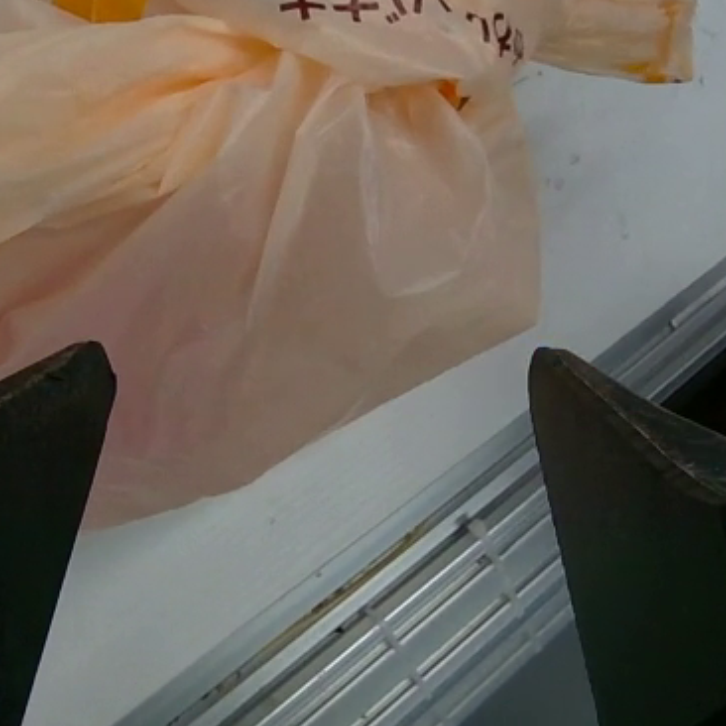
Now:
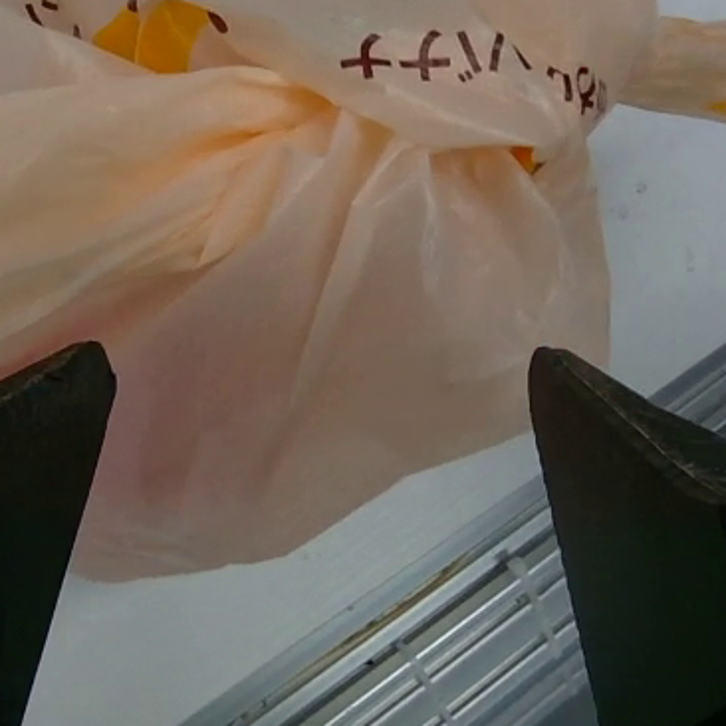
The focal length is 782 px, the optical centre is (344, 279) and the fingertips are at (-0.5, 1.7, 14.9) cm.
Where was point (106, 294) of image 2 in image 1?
[75, 221]
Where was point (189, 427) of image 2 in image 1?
[158, 351]
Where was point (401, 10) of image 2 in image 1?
out of view
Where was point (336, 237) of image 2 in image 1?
[283, 164]
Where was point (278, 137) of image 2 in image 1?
[227, 80]
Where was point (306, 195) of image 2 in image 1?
[254, 126]
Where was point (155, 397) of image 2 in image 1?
[125, 323]
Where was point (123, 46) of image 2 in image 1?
[81, 6]
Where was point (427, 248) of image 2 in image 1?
[365, 172]
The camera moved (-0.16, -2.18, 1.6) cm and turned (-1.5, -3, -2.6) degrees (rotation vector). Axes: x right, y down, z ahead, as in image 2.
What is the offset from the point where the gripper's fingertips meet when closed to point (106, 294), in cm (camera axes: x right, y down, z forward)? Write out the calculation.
Match in image 1: (75, 221)
Lens distortion: small
Corrected for the turn = (75, 221) rotated by (1.5, 3, 2.6) degrees = (123, 190)
Disparity in y = 190 - 294 = -104 px
Pixels from centre = 190 - 279 = -89 px
Depth = (focal length × move down - pixels from centre × move ahead) / disparity = (782 × (-2.18) - (-89) × 1.6) / (-104) = (-1704.76 - (-142.4)) / (-104) = -1562.36 / (-104) = 15.0 cm
Right of the camera = (x - centre x) × depth / focal length = (106 - 344) × 15.0 / 782 = -4.6 cm
Down from the camera = (y - centre y) × depth / focal length = (294 - 279) × 15.0 / 782 = 0.3 cm
Offset = (right, down, depth) - fingertips = (-4.6, 0.3, 15.0) - (-0.5, 1.7, 14.9) = (-4.1, -1.4, 0.1) cm
If I closed now, would that point be between the fingertips? maybe
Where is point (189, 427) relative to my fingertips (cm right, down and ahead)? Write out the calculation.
Match in image 1: (158, 351)
Lens distortion: small
Corrected for the turn = (158, 351) rotated by (1.5, 3, 2.6) degrees = (199, 322)
Disparity in y = 322 - 427 = -105 px
Pixels from centre = 322 - 279 = 43 px
Depth = (focal length × move down - pixels from centre × move ahead) / disparity = (782 × (-2.18) - 43 × 1.6) / (-105) = (-1704.76 - 68.8) / (-105) = -1773.56 / (-105) = 16.9 cm
Right of the camera = (x - centre x) × depth / focal length = (189 - 344) × 16.9 / 782 = -3.3 cm
Down from the camera = (y - centre y) × depth / focal length = (427 - 279) × 16.9 / 782 = 3.2 cm
Offset = (right, down, depth) - fingertips = (-3.3, 3.2, 16.9) - (-0.5, 1.7, 14.9) = (-2.8, 1.5, 2.0) cm
If I closed now, would that point be between the fingertips? no
